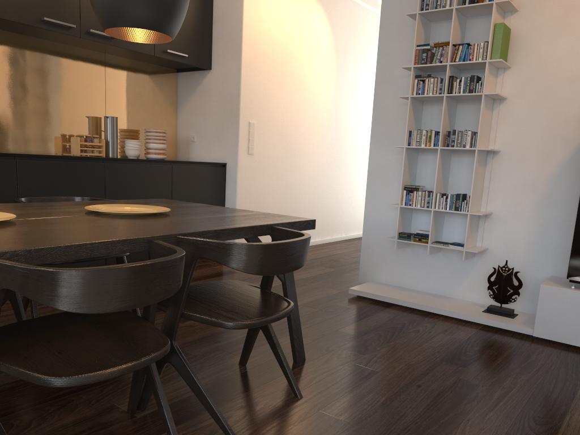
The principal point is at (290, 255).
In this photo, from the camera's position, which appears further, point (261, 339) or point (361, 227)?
point (361, 227)

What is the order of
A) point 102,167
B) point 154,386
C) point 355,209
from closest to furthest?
point 154,386 → point 102,167 → point 355,209

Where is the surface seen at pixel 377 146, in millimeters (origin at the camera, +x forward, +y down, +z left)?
(3731, -810, -652)

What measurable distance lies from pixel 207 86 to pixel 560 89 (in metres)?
3.02

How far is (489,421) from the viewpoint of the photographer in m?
1.91

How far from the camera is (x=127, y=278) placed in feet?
3.94

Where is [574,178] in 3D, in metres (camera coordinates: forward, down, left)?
(2.98, -0.46, -1.69)

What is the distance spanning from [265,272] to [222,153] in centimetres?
326

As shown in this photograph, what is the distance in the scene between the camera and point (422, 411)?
1965 mm

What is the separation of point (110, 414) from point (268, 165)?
137 inches

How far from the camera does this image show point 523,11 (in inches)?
120

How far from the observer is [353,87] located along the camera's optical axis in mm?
5965

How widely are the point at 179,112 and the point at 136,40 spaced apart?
2853 millimetres

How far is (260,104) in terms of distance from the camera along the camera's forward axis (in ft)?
15.5

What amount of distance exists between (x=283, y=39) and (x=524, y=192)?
2.83m

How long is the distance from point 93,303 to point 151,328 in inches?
16.6

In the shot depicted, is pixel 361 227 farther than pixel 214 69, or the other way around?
pixel 361 227

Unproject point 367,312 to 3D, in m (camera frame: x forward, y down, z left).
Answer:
(3.24, 0.37, -0.50)

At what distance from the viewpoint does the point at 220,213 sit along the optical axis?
2.32 m

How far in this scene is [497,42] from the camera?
9.78ft

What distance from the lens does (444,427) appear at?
1847 millimetres

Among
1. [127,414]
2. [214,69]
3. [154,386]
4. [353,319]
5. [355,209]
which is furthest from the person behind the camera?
[355,209]
